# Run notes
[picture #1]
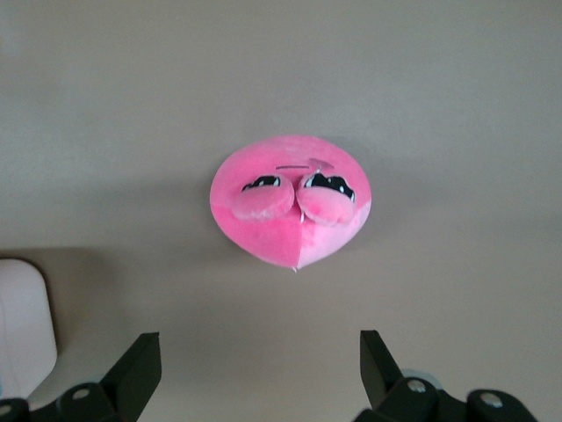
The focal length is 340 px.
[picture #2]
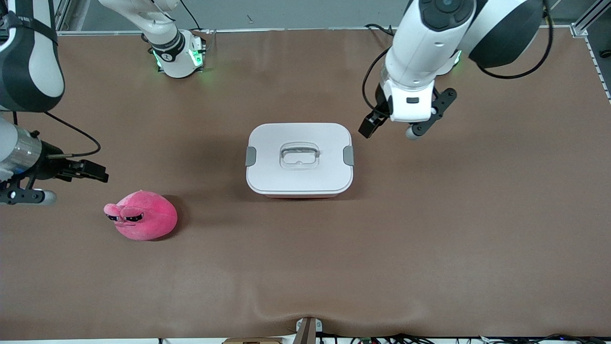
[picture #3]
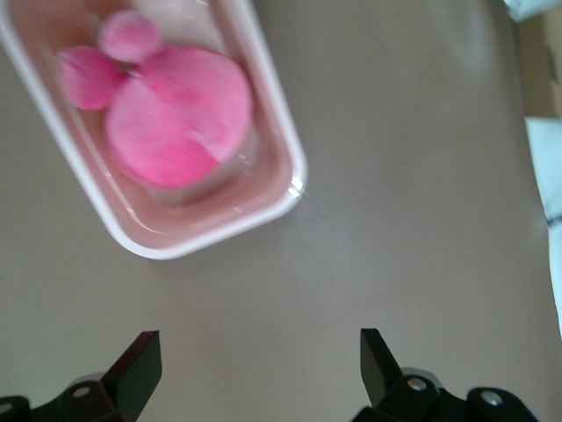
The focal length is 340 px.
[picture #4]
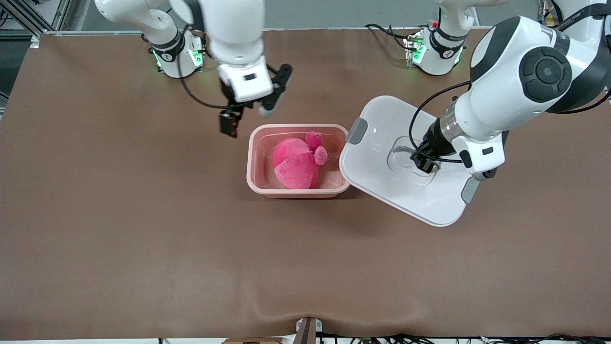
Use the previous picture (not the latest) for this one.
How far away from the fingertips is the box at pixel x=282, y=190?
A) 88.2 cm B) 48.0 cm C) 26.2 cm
C

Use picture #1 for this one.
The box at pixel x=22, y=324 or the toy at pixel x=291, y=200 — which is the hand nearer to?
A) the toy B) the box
A

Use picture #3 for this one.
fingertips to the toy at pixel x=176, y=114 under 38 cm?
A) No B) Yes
B

